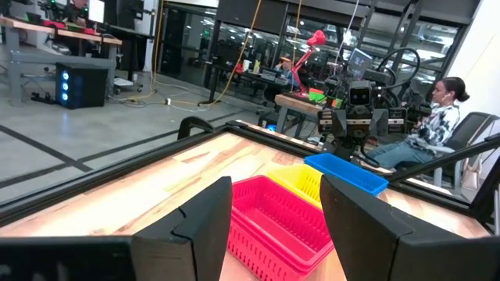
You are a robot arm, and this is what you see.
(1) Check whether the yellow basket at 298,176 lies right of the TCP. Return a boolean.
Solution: True
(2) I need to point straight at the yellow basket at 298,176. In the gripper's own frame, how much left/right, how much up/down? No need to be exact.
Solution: Right 8 centimeters, down 17 centimeters.
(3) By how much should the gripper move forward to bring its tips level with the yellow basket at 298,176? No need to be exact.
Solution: Around 33 centimeters.
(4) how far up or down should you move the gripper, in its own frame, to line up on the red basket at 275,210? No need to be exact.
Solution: Down 18 centimeters.
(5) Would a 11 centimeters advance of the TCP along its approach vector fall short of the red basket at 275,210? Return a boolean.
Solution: True
